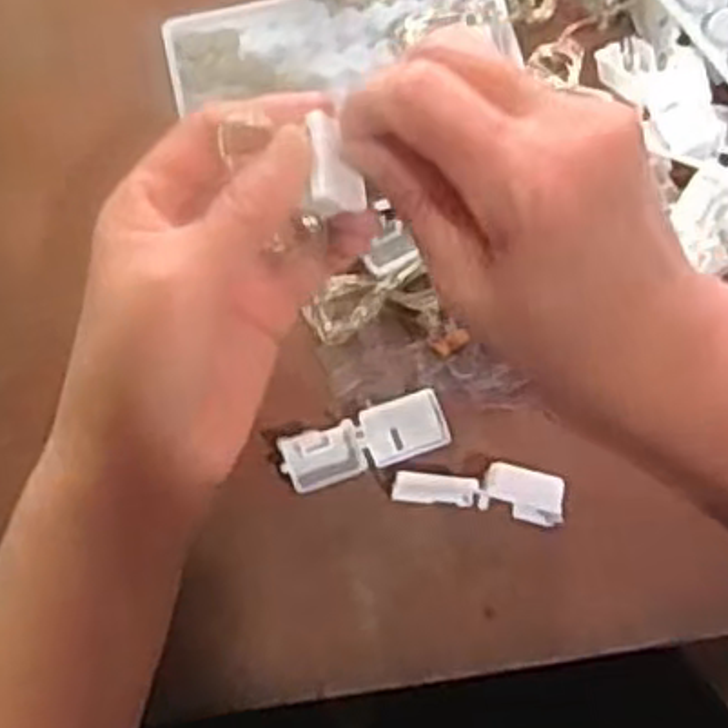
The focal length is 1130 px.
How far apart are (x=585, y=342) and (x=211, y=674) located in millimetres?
162

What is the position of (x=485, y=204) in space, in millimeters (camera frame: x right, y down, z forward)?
(31, -41, 288)

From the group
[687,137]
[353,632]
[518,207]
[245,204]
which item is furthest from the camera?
[687,137]

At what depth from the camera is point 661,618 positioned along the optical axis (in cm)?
38.0

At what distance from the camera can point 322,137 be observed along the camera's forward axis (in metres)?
0.319

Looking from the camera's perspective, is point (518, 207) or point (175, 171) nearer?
point (518, 207)

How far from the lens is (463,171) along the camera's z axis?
28.6 cm

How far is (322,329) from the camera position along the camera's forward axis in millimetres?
399

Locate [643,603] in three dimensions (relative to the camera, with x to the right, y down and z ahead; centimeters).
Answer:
(9.1, 7.8, 37.9)

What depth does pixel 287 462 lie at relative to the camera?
1.243 feet

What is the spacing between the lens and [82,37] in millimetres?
427

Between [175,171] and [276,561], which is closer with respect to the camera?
[175,171]

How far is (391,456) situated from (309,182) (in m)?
0.109

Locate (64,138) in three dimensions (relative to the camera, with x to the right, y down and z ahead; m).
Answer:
(-0.113, -0.085, 0.416)

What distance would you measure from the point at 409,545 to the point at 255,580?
53 millimetres

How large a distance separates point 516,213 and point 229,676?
0.591 ft

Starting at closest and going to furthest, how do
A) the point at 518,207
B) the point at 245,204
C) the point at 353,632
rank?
1. the point at 518,207
2. the point at 245,204
3. the point at 353,632

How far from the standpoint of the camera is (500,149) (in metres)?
0.282

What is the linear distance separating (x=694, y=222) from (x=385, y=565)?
0.531 ft

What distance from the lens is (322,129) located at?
0.320 metres

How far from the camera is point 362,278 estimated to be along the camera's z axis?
399 millimetres

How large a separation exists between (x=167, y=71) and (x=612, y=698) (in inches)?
16.12

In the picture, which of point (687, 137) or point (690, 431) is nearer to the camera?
point (690, 431)
